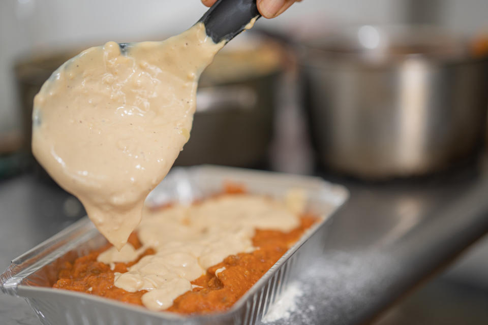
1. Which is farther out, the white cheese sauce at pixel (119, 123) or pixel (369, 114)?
In terms of distance to the camera, between the white cheese sauce at pixel (119, 123) and pixel (369, 114) the larger belongs to pixel (369, 114).
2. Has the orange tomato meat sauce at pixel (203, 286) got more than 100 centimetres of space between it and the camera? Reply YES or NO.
NO
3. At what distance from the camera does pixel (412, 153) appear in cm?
Looking through the camera, pixel (412, 153) is about 67.5 centimetres away.
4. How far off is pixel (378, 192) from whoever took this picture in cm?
Seen from the camera, pixel (378, 192) lies at a depth of 69.1 centimetres.
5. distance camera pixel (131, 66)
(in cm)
From where the picture was taken, pixel (131, 66) is about 47.5 centimetres away.
